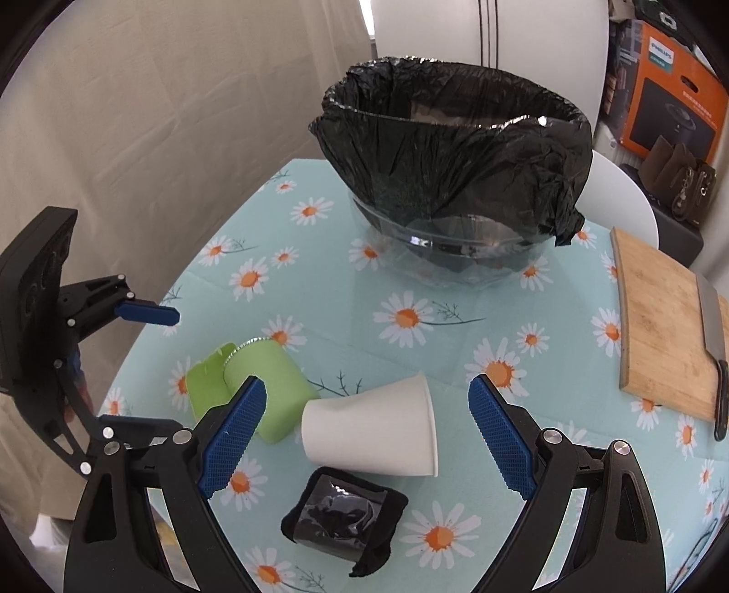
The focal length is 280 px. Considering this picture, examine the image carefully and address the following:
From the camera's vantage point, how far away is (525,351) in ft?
0.777

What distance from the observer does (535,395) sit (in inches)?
8.36

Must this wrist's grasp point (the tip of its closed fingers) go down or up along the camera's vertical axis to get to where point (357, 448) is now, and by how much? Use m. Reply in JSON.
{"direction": "down", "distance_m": 0.060}

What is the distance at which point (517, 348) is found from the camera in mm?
240

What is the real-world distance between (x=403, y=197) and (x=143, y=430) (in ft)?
0.738

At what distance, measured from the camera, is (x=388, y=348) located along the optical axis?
10.32 inches

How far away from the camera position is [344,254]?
335 millimetres

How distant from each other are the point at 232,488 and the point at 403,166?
0.305 m

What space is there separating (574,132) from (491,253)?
0.405 ft

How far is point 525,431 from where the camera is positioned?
0.073m

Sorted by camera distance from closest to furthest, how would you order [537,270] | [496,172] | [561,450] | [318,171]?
[561,450]
[496,172]
[537,270]
[318,171]

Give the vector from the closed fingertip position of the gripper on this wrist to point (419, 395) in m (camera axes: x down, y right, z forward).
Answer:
(0.024, 0.036, 0.046)

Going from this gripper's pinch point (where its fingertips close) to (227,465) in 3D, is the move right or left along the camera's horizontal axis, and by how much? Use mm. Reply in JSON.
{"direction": "left", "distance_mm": 46}

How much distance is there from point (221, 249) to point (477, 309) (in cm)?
36.2

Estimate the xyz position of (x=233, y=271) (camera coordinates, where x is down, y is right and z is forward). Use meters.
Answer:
(-0.043, -0.176, 0.352)

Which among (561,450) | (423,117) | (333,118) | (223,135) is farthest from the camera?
(223,135)

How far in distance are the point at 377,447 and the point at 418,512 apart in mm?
83

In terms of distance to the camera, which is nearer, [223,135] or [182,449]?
[182,449]

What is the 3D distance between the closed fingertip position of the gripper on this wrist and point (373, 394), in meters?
0.069

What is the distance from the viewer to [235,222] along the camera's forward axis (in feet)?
1.362

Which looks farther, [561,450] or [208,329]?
[208,329]

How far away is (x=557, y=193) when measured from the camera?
0.127 meters

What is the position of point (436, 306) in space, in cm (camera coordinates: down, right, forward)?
(0.4, 7.4, 27.9)

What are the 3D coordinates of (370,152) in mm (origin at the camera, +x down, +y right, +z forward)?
(-102, 5, 171)

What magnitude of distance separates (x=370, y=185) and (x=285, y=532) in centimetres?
26.3

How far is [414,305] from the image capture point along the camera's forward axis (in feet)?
0.931

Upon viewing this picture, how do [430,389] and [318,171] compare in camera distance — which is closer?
[430,389]
